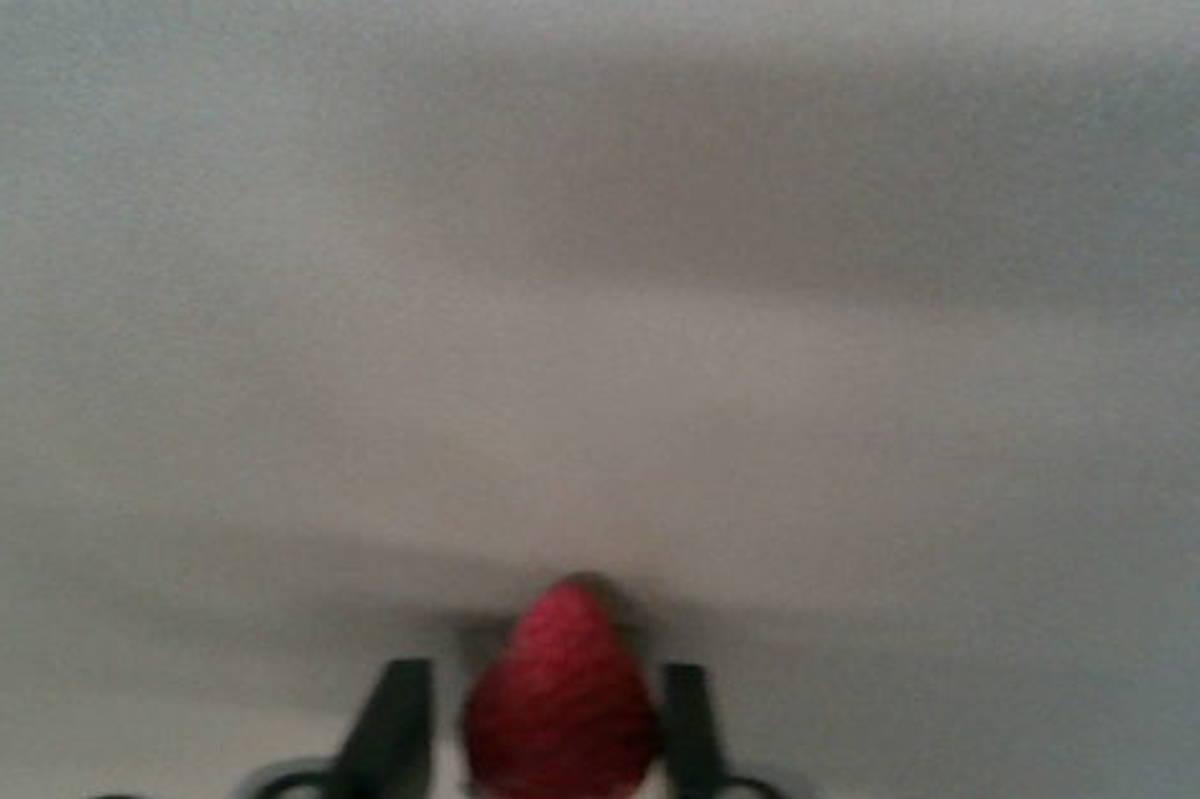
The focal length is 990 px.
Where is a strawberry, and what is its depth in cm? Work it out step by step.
Pixel: (560, 726)
Edges: (471, 774), (640, 673)
Size in the image = sqrt((640 - 471)^2 + (774 - 673)^2) = 197 px
True size ≈ 2.9 cm
Depth = focal length * true size / size in the image = 990 * 2.9 / 197 = 14.6 cm
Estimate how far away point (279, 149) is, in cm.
13.8
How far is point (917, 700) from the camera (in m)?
0.164
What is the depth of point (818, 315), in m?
0.142
